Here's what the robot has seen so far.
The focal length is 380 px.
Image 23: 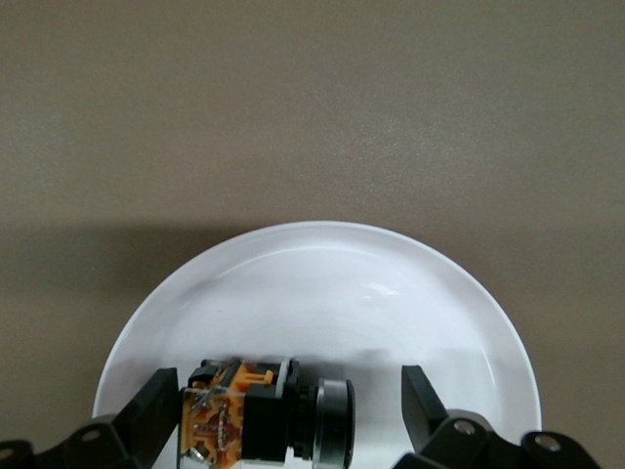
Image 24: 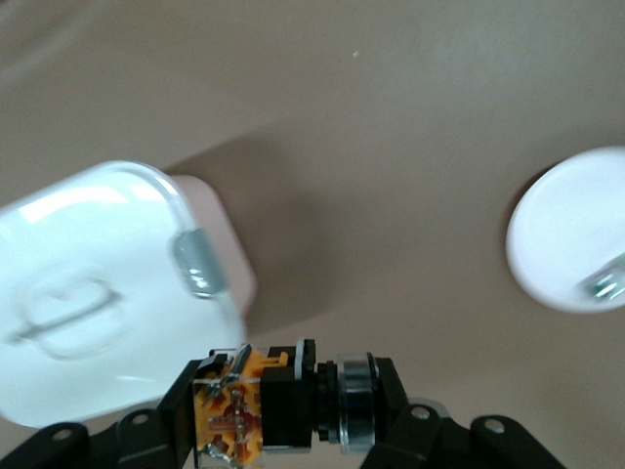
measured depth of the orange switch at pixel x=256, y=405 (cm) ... 13
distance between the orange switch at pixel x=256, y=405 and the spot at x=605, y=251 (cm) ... 48
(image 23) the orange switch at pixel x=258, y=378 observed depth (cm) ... 15
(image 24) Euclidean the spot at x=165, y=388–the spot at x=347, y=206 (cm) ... 29
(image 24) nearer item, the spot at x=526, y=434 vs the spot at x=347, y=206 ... spot at x=526, y=434
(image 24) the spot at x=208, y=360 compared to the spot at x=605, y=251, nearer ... spot at x=208, y=360
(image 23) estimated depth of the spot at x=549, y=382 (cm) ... 18
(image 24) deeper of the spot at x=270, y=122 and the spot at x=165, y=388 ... spot at x=270, y=122
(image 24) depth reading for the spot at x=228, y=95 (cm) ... 46
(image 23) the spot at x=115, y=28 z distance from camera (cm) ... 15
